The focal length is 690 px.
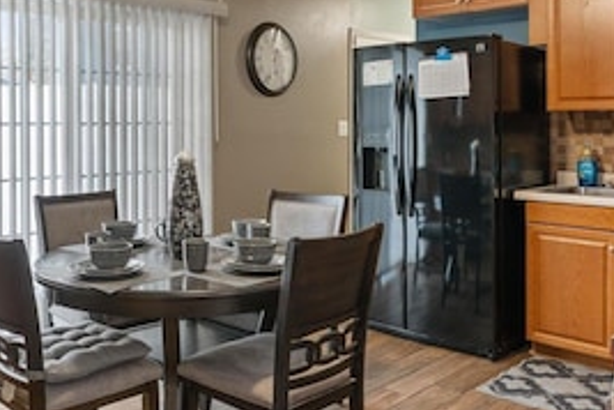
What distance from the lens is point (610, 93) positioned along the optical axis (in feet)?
12.6

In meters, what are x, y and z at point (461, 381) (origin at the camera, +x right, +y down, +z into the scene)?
(0.71, 0.83, 3.55)

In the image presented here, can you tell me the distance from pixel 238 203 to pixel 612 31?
242 cm

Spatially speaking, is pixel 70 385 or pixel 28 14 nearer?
pixel 70 385

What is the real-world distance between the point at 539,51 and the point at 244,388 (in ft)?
9.22

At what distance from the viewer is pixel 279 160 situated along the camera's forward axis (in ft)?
16.3

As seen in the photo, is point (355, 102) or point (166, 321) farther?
point (355, 102)

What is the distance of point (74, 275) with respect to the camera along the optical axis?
2.18m

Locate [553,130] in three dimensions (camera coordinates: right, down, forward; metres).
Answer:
(1.42, -0.46, 4.30)

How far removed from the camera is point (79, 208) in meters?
3.02

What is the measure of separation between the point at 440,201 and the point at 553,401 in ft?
3.70

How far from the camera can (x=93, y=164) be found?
12.1 feet

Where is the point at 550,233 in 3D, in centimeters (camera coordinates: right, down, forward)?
(124, 13, 382)

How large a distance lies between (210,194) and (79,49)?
1.31 m

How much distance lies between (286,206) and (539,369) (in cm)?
157

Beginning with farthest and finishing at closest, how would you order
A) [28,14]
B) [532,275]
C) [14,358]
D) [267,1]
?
[267,1] → [532,275] → [28,14] → [14,358]

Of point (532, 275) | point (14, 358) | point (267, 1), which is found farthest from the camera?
point (267, 1)

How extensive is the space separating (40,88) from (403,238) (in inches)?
85.9

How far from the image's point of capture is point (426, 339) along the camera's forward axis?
160 inches

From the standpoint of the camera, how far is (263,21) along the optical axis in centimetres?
475

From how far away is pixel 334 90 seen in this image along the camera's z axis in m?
5.45

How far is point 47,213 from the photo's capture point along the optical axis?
2.91 m

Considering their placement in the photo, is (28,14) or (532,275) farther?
(532,275)
